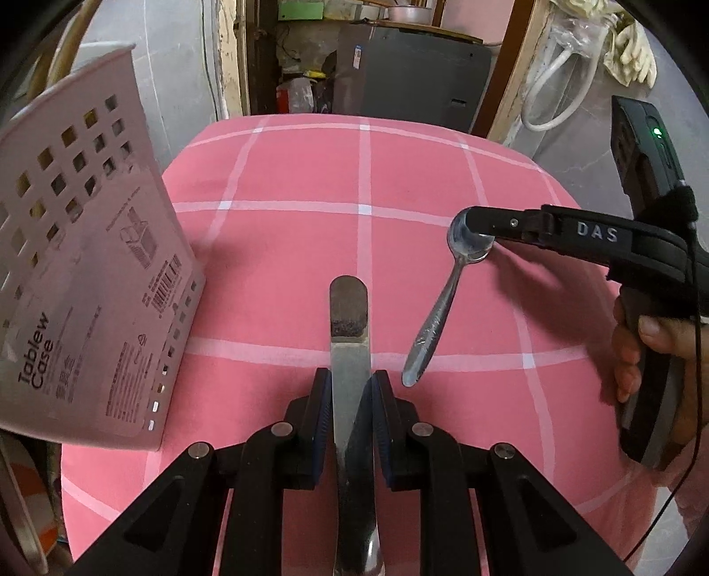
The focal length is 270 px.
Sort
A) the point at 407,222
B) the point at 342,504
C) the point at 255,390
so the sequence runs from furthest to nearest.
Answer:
the point at 407,222 → the point at 255,390 → the point at 342,504

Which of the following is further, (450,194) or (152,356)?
(450,194)

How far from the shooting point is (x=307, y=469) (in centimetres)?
6.8

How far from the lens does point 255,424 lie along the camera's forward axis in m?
0.113

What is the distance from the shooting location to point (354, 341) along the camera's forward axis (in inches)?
4.99

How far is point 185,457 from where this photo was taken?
0.060 m

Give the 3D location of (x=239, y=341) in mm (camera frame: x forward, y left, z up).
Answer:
(132, 57, -17)

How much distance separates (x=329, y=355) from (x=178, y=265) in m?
0.089

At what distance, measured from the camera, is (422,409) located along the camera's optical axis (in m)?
0.123

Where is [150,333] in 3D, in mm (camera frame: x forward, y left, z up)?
(98, 90, -11)

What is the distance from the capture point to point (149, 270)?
9.3 cm

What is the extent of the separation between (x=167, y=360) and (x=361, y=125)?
0.250 metres

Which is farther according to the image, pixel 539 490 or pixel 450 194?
pixel 450 194

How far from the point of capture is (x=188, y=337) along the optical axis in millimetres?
130

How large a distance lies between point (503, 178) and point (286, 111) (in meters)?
1.398

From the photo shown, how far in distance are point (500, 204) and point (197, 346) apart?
247mm

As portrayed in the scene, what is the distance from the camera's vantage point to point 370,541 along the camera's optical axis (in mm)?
85

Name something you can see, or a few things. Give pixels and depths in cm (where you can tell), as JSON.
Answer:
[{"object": "pink checked tablecloth", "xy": [288, 247], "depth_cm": 16.2}, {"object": "perforated pale utensil holder", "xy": [89, 288]}, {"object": "table knife", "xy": [349, 319], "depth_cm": 13.1}, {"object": "metal spoon", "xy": [437, 323], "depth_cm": 14.6}, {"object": "dark cabinet", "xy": [411, 75]}]
